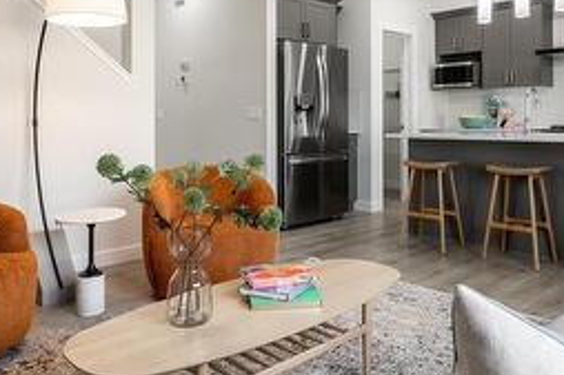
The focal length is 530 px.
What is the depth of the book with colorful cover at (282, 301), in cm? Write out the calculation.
Edges: (244, 299), (321, 296)
Actual size ≈ 27.8 cm
Apparent size = sqrt((321 - 244)^2 + (299 - 296)^2) = 77 px
Depth = focal length * actual size / apparent size = 530 * 27.8 / 77 = 191.4 cm
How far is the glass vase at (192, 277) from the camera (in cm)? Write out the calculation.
Edges: (189, 227), (189, 328)
Actual size ≈ 34.2 cm
Apparent size = 328 - 227 = 101 px
Depth = focal length * actual size / apparent size = 530 * 34.2 / 101 = 179.5 cm
